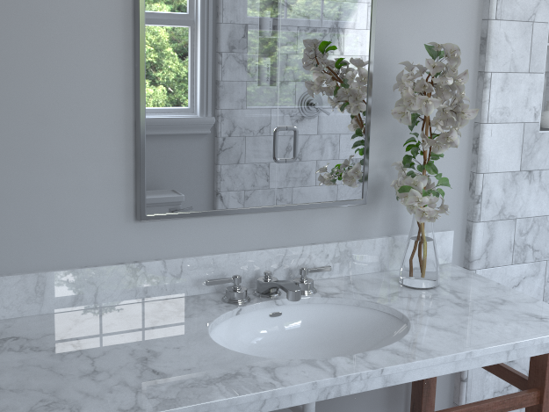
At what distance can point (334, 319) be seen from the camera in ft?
7.12

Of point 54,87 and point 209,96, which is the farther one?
point 209,96

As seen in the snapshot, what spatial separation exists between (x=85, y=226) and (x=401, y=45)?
1.06 metres

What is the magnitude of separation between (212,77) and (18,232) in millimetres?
622

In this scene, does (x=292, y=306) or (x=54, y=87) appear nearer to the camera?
(x=54, y=87)

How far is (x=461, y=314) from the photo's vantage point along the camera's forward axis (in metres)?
2.05

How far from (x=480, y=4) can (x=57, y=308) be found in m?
1.54

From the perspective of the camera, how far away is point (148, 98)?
1.98m

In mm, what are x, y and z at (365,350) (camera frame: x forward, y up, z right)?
(2072, -383, 244)

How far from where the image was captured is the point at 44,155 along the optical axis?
1928mm

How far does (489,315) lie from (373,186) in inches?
21.4

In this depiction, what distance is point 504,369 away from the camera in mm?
2144

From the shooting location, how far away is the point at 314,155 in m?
2.22

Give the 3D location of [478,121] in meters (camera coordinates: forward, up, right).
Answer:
(2.46, 0.27, 0.65)

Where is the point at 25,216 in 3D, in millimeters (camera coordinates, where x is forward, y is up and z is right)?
(1939, -25, -610)

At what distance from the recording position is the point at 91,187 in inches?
78.5

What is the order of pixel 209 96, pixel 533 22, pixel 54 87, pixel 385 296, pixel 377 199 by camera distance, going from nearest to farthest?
pixel 54 87
pixel 209 96
pixel 385 296
pixel 377 199
pixel 533 22

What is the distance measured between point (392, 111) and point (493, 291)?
61 cm

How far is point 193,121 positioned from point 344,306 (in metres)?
0.66

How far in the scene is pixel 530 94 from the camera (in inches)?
203

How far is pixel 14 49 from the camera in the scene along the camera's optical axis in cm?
185

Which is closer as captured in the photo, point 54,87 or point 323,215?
point 54,87

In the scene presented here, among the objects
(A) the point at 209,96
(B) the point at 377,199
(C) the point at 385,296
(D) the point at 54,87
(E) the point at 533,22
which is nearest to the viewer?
(D) the point at 54,87
